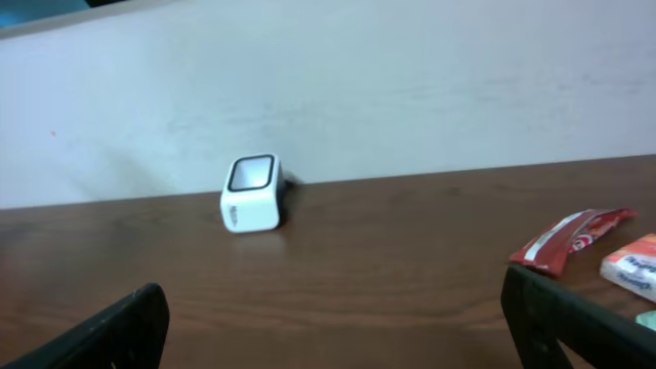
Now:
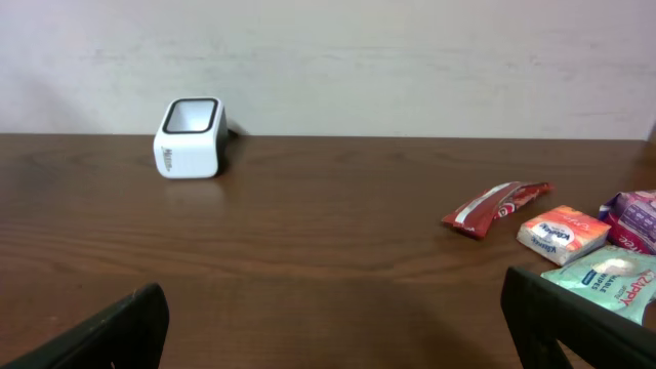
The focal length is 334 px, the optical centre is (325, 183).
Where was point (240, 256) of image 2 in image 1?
[307, 307]
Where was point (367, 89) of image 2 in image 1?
[414, 129]
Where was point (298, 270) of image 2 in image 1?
[365, 319]
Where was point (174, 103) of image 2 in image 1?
[236, 162]
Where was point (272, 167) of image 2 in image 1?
[329, 214]
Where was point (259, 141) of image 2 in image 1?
[315, 189]
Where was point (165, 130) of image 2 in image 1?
[230, 189]
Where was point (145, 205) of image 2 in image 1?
[216, 260]
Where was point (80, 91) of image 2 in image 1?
[156, 159]
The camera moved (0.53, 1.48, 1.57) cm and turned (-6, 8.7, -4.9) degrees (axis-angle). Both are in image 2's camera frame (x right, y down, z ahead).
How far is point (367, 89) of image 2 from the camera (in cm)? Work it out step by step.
In image 1: (414, 129)
Lens distortion: small
With the camera's turn undone = (414, 129) rotated by (6, -8.7, 4.9) degrees = (368, 100)
Parallax in y = 100 - 89 = 11 px
Pixels from centre = 100 - 183 = -83 px
Depth = (focal length * move down - pixels from centre * move ahead) / parallax = (334 * 1.48 - (-83) * 1.57) / 11 = (494.32 - (-130.31)) / 11 = 624.63 / 11 = 56.8 cm
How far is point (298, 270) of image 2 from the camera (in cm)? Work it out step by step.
In image 1: (365, 319)
Lens distortion: small
With the camera's turn undone = (365, 319) rotated by (6, -8.7, 4.9) degrees = (304, 280)
Parallax in y = 280 - 270 = 10 px
Pixels from centre = 280 - 183 = 97 px
Depth = (focal length * move down - pixels from centre * move ahead) / parallax = (334 * 1.48 - 97 * 1.57) / 10 = (494.32 - 152.29) / 10 = 342.03 / 10 = 34.2 cm
